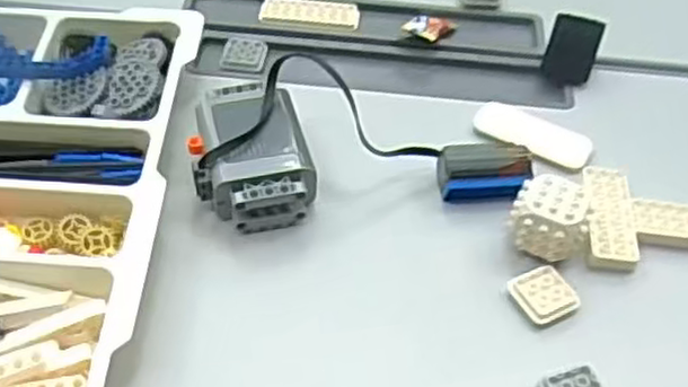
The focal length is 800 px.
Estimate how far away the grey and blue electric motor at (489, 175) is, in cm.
43.4
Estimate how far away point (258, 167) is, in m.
0.42
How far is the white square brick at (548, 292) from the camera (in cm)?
39.6
